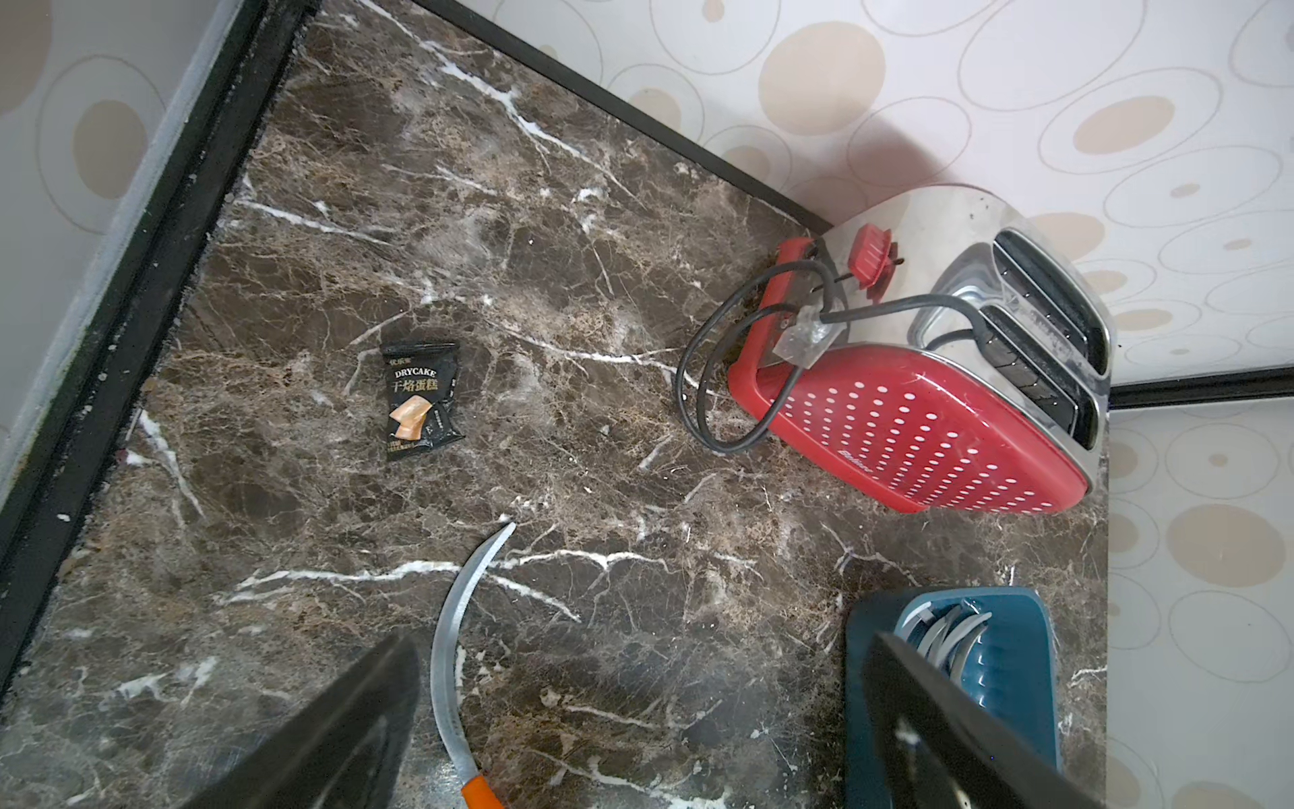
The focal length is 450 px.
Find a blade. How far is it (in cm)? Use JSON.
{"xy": [465, 582], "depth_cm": 33.9}
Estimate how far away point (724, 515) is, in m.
0.431
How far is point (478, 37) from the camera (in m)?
0.400
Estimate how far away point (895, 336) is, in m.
0.308
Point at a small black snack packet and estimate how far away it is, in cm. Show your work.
Position in the image: (420, 366)
Endpoints: (419, 343), (425, 451)
Size in pixels = √((425 - 419)² + (451 - 343)²) = 108 px
Physical size ≈ 7.4 cm
Depth = focal length · physical size / size in pixels = 450 · 7.4 / 108 = 30.8 cm
